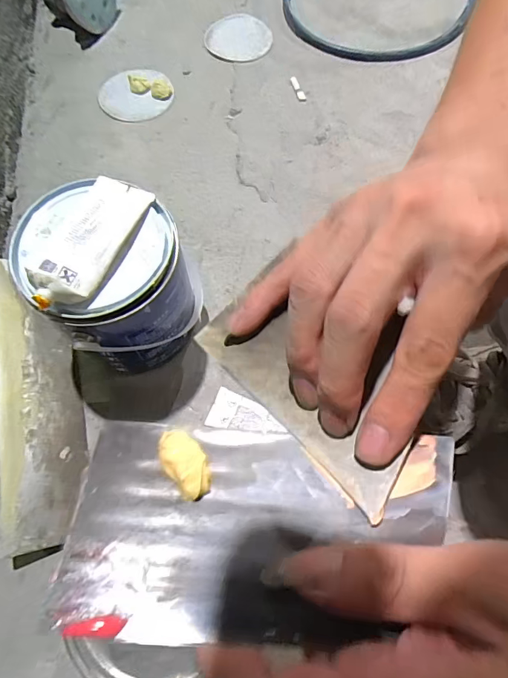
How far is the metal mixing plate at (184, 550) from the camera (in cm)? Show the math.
Edges: (72, 524), (441, 542)
True size ≈ 13.6 cm
Apparent size = √((441 − 72)² + (542 − 524)²) = 369 px
Focal length ≈ 420 px
Depth = focal length × true size ÷ apparent size = 420 × 13.6 ÷ 369 = 15.5 cm
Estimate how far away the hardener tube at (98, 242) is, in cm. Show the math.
Edges: (137, 188), (40, 309)
True size ≈ 13.3 cm
Apparent size = √((137 − 40)² + (309 − 188)²) = 155 px
Depth = focal length × true size ÷ apparent size = 420 × 13.3 ÷ 155 = 36.0 cm
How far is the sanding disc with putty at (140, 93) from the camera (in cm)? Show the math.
Edges: (97, 96), (174, 96)
True size ≈ 12.3 cm
Apparent size = 174 − 97 = 77 px
Depth = focal length × true size ÷ apparent size = 420 × 12.3 ÷ 77 = 67.1 cm
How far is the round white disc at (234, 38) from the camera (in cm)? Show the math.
Edges: (203, 38), (273, 38)
True size ≈ 12.1 cm
Apparent size = 273 − 203 = 70 px
Depth = focal length × true size ÷ apparent size = 420 × 12.1 ÷ 70 = 72.6 cm
